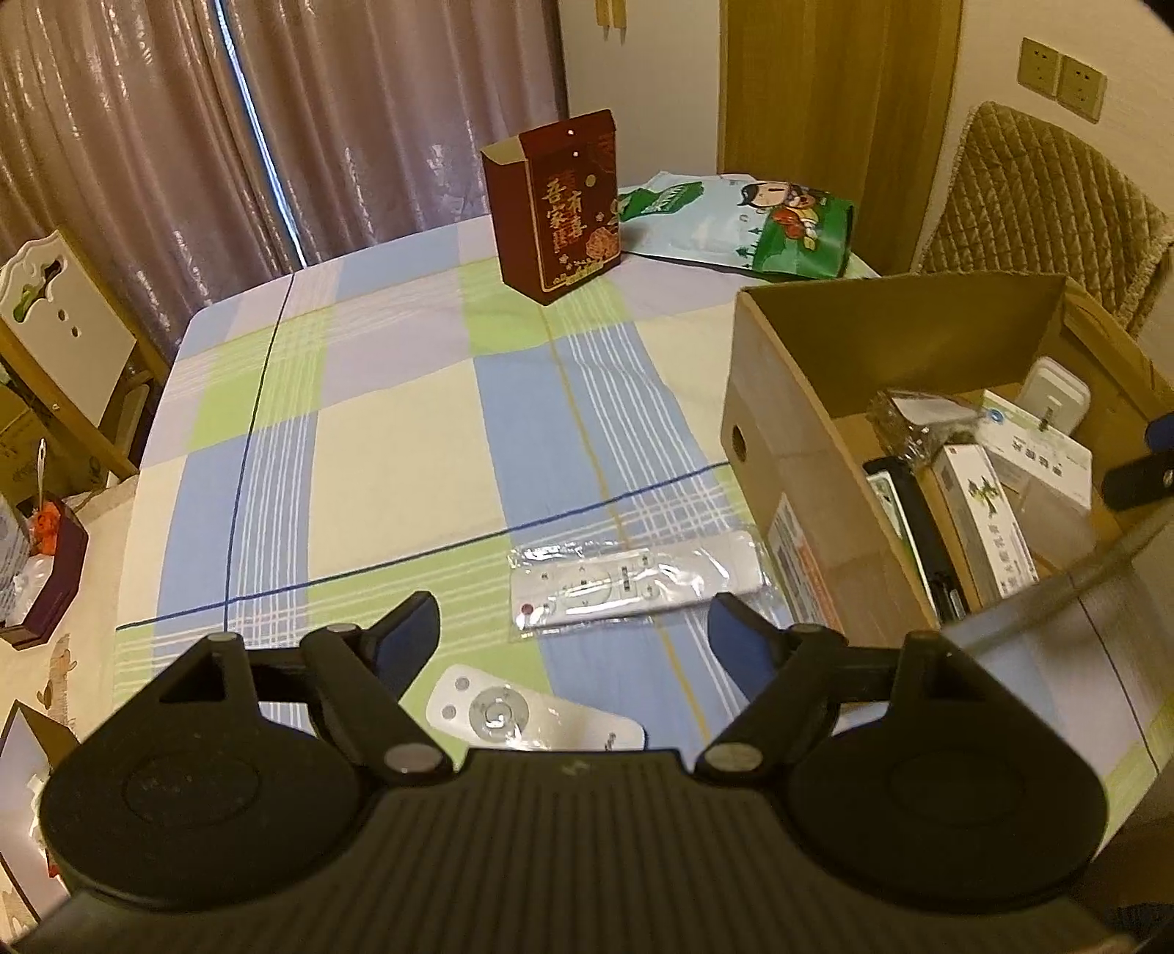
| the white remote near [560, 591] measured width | 38 millimetres |
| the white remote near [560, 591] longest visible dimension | 145 millimetres |
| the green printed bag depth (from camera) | 502 millimetres |
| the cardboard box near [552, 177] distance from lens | 411 millimetres |
